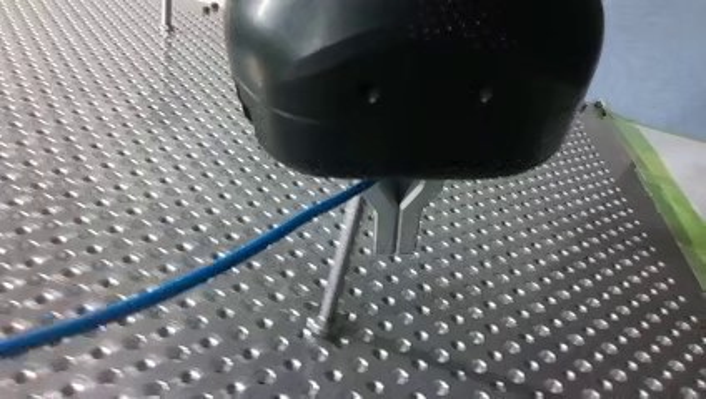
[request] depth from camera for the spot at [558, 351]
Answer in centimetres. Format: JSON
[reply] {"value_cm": 28.0}
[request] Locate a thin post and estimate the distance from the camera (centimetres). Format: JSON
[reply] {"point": [337, 266], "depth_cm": 23.5}
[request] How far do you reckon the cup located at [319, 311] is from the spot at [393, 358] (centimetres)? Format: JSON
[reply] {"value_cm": null}
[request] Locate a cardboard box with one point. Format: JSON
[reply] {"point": null}
